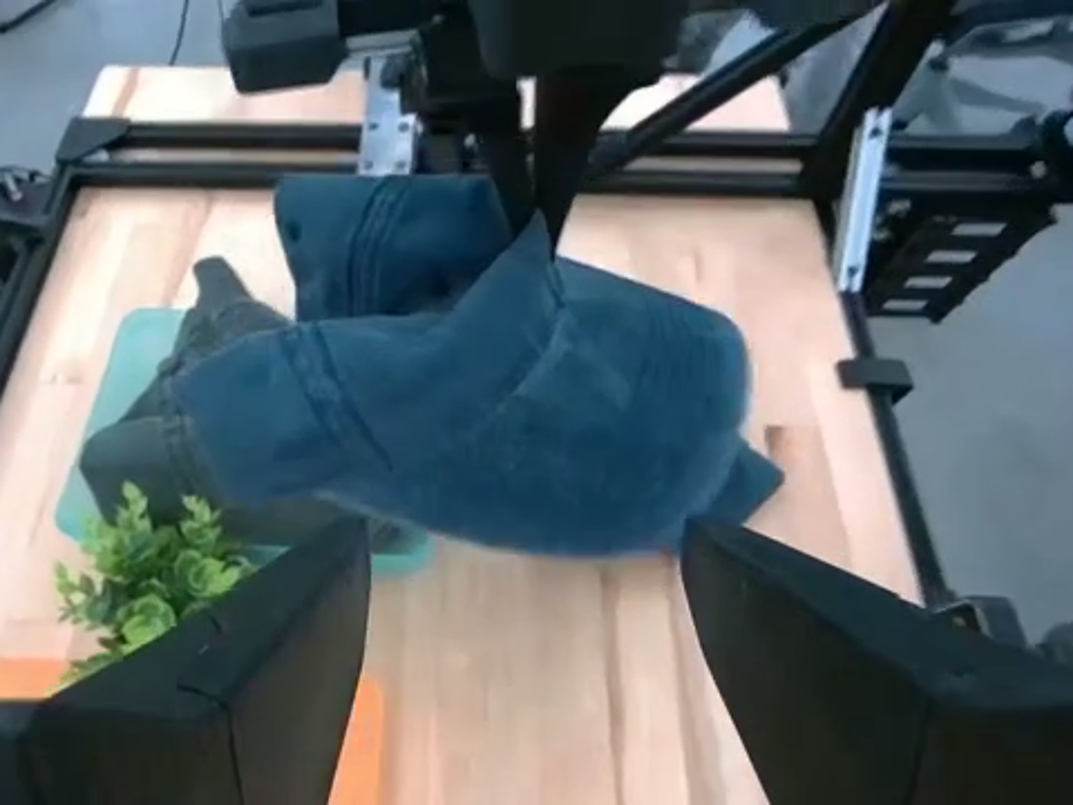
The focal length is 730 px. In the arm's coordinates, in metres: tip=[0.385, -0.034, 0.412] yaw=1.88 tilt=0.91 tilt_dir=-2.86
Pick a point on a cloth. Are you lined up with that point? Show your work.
Cloth: at (517, 417)
Spot straight below the gripper: (453, 783)
Error right in the image: about 0.015 m
Error up in the image: about 0.087 m
Image right, in the arm's axes = (cos(yaw), sin(yaw)) = (cos(1.88), sin(1.88)) = (-0.304, 0.953)
Image up, in the arm's axes = (-sin(yaw), cos(yaw)) = (-0.953, -0.304)
Move = error right * image right + error up * image up = 0.015 * (-0.304, 0.953) + 0.087 * (-0.953, -0.304) = (-0.087, -0.012) m
Goal = tip + move = (0.385, -0.034) + (-0.087, -0.012) = (0.298, -0.046) m
Length of the move = sqrt((-0.087)^2 + (-0.012)^2) = 0.088 m
Lined up (within 0.02 m)? 0.088 >= 0.02, so no
